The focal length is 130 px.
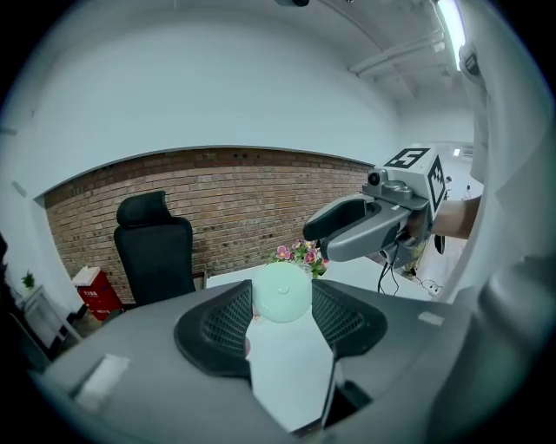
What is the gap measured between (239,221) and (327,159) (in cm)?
116.1

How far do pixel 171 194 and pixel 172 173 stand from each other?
0.159 meters

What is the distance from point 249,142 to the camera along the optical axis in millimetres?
870

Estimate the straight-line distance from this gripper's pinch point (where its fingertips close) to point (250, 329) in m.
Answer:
0.358

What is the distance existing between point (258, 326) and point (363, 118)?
7.520ft

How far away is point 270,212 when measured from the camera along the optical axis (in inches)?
48.68

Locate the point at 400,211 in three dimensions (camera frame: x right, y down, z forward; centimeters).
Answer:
(12.1, -0.8, 10.4)

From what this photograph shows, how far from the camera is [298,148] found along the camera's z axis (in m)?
1.050

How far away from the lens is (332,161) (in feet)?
4.634

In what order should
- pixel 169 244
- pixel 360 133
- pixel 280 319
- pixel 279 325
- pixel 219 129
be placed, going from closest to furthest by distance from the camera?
pixel 280 319 < pixel 279 325 < pixel 169 244 < pixel 219 129 < pixel 360 133

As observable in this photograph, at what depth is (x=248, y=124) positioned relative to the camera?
0.827m

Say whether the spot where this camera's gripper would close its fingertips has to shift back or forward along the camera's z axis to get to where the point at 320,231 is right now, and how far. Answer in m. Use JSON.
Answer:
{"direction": "forward", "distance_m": 0.051}

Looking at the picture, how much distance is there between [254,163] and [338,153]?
90.0cm

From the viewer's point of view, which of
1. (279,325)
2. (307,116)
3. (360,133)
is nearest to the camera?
(279,325)

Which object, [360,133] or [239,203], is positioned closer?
[239,203]

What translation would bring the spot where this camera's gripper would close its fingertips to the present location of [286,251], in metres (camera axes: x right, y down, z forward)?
(0.016, 0.068, 0.385)

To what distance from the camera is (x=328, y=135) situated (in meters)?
1.152

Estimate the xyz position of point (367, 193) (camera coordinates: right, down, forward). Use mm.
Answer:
(119, -35, 159)

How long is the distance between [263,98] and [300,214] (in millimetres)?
1128

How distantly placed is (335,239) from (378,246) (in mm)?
40

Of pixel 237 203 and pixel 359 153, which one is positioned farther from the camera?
pixel 359 153

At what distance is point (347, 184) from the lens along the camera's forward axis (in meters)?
1.626

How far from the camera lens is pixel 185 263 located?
0.582 metres

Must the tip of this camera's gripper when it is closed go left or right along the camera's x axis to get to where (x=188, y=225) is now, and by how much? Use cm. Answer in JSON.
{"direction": "left", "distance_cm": 48.1}

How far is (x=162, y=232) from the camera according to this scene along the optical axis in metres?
0.548

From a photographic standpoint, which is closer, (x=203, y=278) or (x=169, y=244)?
(x=169, y=244)

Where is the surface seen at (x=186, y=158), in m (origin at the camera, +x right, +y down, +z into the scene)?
(-0.705, -0.465, 0.813)
